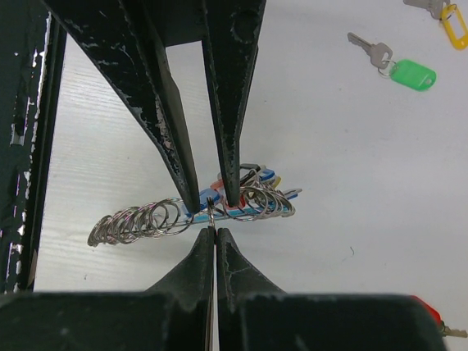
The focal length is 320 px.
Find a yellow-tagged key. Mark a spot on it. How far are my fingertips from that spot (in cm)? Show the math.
Where the fingertips would meet: at (216, 234), depth ≈ 14.9 cm
Yellow-tagged key: at (452, 20), depth ≈ 33.7 cm
Ahead = object depth − fingertip depth = 33.7 − 14.9 = 18.8 cm
Right of the fingertips ≈ 24.9 cm
Down from the fingertips ≈ -20.6 cm
Total distance = √(ahead² + right² + down²) = √(18.8² + 24.9² + (-20.6)²) = 37.4 cm
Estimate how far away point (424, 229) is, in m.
0.343
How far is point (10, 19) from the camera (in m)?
0.276
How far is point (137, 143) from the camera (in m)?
0.297
